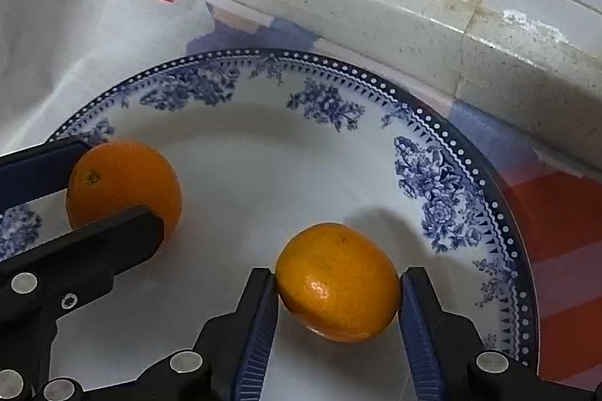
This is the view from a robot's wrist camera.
Does the part of the blue-and-white floral plate at x=445, y=171 fall inside the left half of the frame? No
If this photo were flipped left to right, which half would the part of the blue-and-white floral plate at x=445, y=171 appear in, left or right? Left
